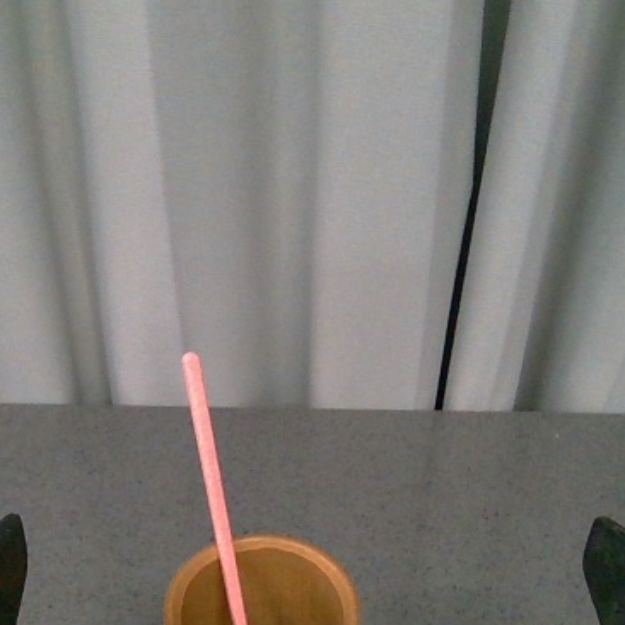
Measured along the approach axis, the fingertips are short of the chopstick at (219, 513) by 6 in.
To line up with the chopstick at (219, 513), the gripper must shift left.
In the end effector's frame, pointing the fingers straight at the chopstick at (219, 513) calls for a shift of 1 in to the left and 5 in down.
